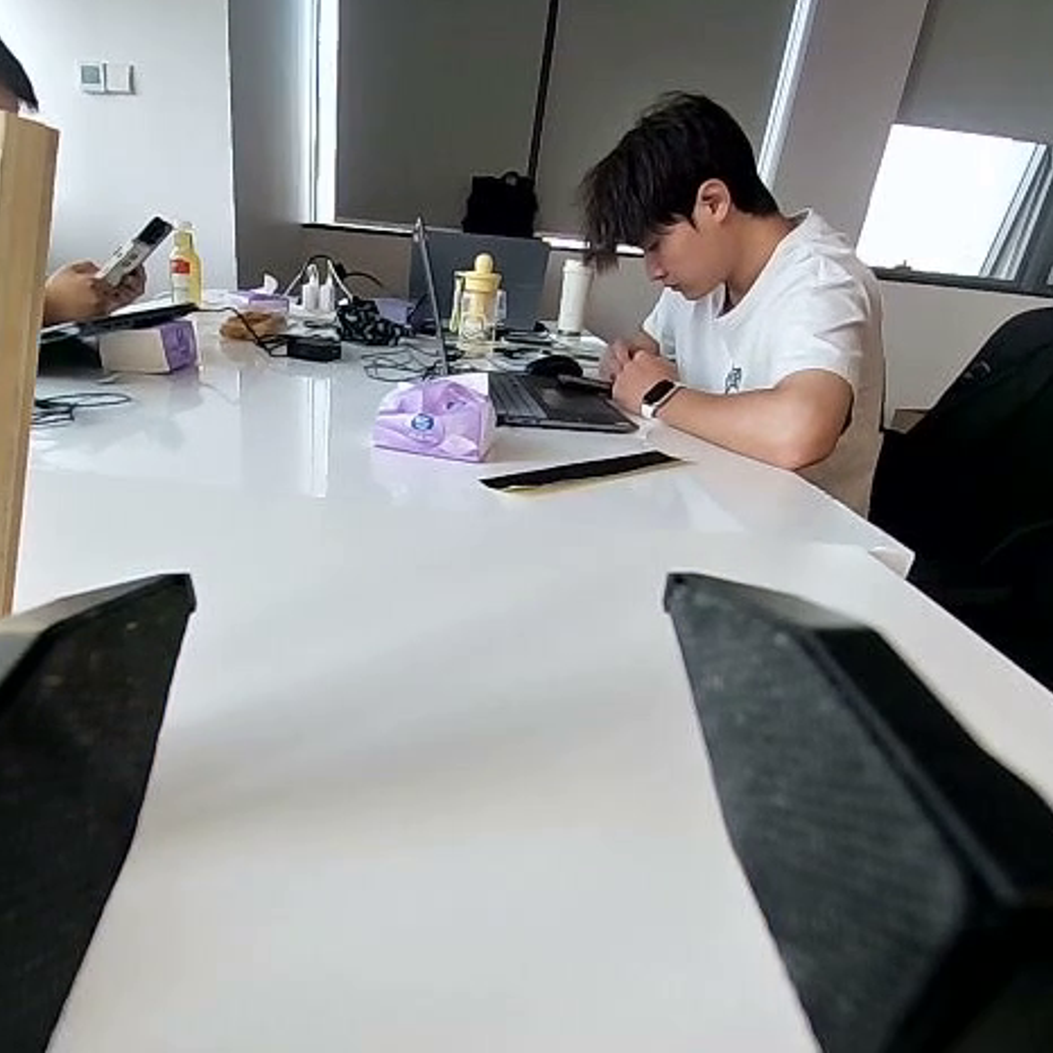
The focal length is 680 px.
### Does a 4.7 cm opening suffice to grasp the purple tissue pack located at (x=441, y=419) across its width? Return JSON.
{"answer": false}

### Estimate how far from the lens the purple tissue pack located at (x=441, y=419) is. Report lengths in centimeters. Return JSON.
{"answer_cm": 69.6}

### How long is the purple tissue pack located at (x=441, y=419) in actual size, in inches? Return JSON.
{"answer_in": 4.7}

